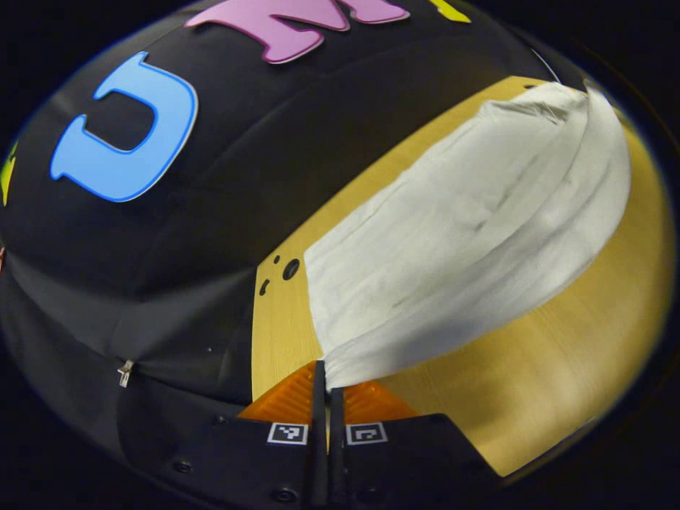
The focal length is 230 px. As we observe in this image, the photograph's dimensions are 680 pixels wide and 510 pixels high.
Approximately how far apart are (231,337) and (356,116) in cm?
66.9

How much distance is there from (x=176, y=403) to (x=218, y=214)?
58.6 cm

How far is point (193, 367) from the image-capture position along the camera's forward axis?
464mm

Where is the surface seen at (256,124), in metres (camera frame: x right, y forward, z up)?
(-0.131, 0.298, 0.241)

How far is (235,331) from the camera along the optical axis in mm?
549

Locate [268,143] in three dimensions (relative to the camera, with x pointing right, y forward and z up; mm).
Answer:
(-119, 335, 218)

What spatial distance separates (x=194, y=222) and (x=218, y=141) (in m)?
0.190

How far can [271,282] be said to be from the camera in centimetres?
47.0

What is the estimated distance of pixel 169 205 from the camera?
1.085 feet

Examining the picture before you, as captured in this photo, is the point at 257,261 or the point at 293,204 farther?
the point at 257,261

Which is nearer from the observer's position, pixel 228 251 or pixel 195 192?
pixel 195 192

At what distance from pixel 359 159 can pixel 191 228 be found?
0.383 meters

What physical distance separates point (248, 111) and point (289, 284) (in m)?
0.354

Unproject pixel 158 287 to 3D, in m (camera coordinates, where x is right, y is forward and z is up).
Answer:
(-0.461, 0.445, -0.091)

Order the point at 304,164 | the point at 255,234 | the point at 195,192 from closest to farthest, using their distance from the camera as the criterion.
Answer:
the point at 195,192
the point at 304,164
the point at 255,234

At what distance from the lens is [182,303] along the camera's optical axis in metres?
0.480

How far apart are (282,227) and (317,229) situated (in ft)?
0.315

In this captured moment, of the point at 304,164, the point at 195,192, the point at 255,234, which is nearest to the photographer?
the point at 195,192

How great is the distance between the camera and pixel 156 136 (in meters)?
0.224

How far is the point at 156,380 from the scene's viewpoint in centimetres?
37.9

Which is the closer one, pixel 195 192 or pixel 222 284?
pixel 195 192

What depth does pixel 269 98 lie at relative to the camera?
26.9 cm

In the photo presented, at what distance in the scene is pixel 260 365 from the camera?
1.102 ft
